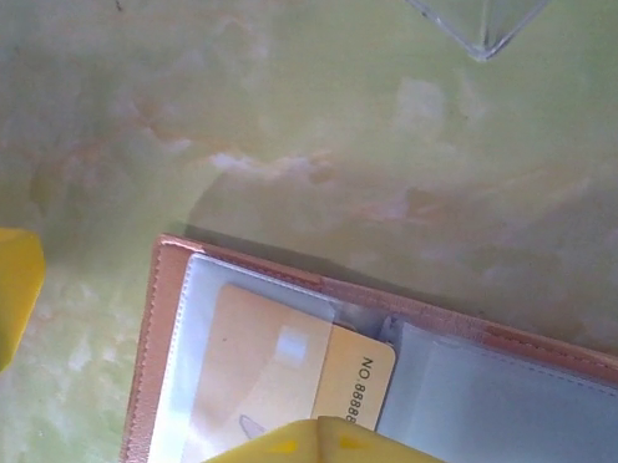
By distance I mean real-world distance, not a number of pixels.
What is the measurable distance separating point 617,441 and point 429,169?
7.7cm

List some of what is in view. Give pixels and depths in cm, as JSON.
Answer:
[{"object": "card holder", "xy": [555, 432], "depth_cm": 11.2}]

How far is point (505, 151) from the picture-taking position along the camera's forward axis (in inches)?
4.73

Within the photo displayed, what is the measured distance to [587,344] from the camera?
0.367 ft

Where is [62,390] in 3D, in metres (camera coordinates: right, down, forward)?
(-0.093, 0.060, 0.179)

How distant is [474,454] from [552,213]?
0.206 ft

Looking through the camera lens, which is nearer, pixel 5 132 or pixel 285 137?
pixel 285 137

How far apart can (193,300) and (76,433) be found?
7.6 centimetres

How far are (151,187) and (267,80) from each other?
53 millimetres

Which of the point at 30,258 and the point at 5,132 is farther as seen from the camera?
the point at 5,132

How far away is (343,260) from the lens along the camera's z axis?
0.447 ft

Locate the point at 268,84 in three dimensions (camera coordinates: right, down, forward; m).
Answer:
(-0.012, -0.044, 0.146)

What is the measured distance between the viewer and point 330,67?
139 mm

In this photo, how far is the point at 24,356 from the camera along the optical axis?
0.19 metres

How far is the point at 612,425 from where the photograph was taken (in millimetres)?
108

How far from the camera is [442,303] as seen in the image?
0.12 metres

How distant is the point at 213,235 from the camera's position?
15.3cm

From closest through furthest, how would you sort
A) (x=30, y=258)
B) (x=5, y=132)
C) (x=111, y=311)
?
(x=30, y=258) < (x=111, y=311) < (x=5, y=132)
